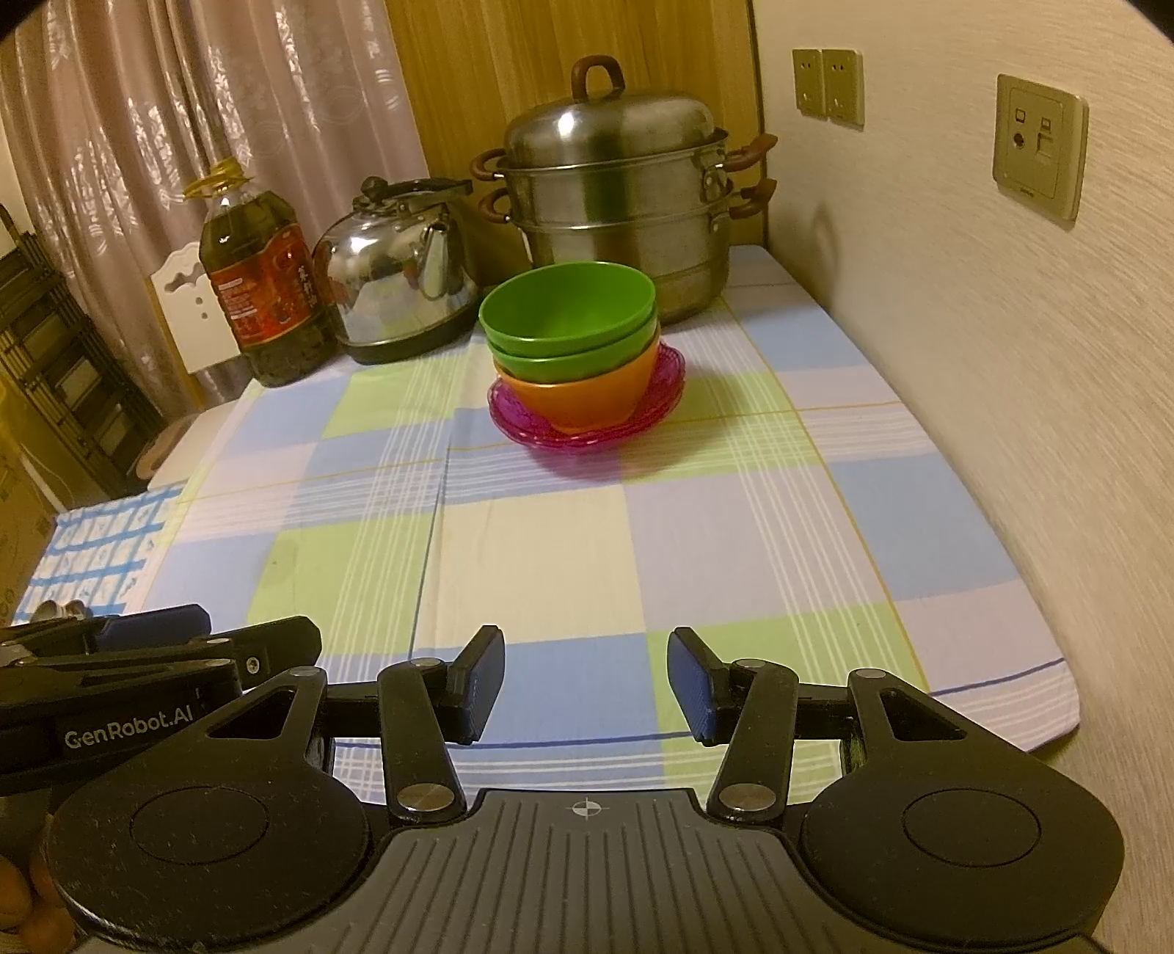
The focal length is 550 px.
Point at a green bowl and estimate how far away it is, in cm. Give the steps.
Location: (593, 362)
Edge pixels: (503, 369), (652, 338)
Span in the image = √((652 − 503)² + (369 − 338)²) = 152 px
True span ≈ 12.4 cm
Distance from the camera = focal length × true span ÷ span in the image = 550 × 12.4 ÷ 152 = 44.9 cm
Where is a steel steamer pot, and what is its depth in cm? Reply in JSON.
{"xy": [617, 177], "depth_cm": 50.9}
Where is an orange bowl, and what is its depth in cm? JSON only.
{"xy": [585, 405], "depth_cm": 45.1}
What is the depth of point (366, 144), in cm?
133.2
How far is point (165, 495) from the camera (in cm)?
110.5
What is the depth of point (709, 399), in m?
0.538
